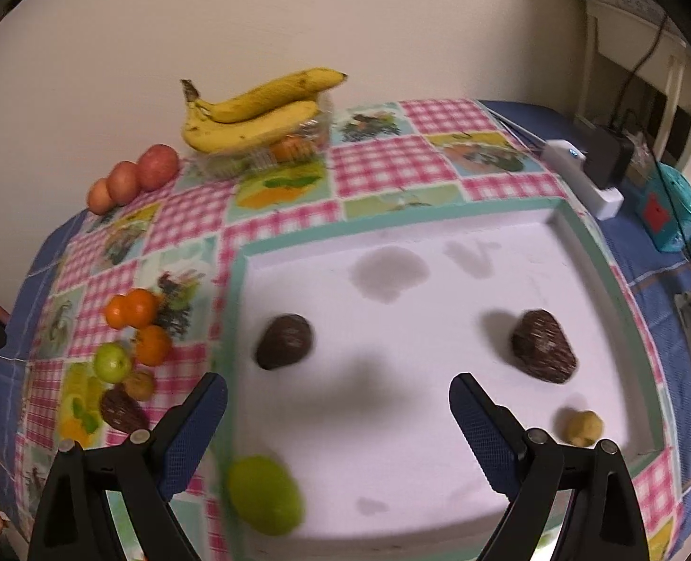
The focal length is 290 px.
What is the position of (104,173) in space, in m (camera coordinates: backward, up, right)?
(-0.418, 0.233, -0.498)

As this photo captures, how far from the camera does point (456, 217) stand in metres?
0.218

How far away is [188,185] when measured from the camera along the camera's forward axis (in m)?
0.369

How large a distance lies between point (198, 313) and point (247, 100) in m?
0.260

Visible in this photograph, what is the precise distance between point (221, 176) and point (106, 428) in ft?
1.051

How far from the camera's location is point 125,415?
0.527ft

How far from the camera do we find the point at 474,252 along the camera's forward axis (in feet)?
0.709

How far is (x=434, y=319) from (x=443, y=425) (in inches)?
2.82

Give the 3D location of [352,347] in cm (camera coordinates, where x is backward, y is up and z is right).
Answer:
(-18.9, -4.4, 0.5)

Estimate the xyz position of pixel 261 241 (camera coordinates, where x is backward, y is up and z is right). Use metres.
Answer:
(-0.222, 0.031, -0.067)

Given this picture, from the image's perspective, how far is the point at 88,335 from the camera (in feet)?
0.788

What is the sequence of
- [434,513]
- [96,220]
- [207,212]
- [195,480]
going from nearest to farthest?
[434,513] < [195,480] < [207,212] < [96,220]

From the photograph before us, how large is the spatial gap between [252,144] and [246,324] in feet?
0.681

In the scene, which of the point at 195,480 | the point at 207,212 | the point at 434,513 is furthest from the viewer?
the point at 207,212

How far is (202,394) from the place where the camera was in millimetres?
84

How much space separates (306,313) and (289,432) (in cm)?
8.6

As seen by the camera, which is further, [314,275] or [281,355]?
[314,275]

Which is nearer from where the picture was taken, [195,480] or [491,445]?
[491,445]

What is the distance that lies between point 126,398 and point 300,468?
0.513ft

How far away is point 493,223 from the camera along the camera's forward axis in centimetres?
22.3

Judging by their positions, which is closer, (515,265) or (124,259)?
(515,265)

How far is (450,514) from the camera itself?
119 millimetres

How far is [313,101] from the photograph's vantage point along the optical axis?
31.2 centimetres
